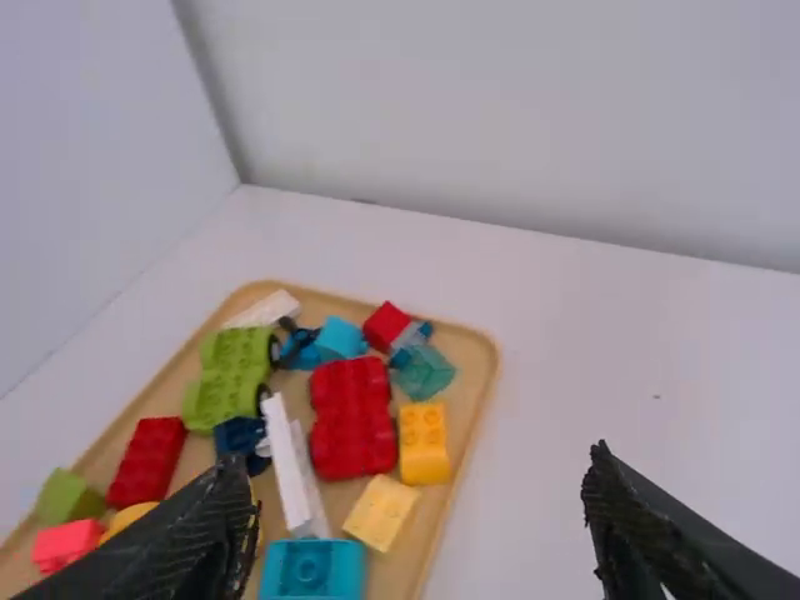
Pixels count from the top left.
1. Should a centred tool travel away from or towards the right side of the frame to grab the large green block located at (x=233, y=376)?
Away from
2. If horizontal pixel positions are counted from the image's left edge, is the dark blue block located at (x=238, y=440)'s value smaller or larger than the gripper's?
Smaller
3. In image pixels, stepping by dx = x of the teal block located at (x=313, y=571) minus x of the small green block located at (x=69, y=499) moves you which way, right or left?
Right
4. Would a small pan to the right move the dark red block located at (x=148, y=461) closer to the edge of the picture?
Yes
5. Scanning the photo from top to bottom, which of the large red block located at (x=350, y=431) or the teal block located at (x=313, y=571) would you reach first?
The large red block
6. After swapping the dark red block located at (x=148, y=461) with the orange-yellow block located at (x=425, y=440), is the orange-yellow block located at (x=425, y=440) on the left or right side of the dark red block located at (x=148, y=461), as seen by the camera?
Left
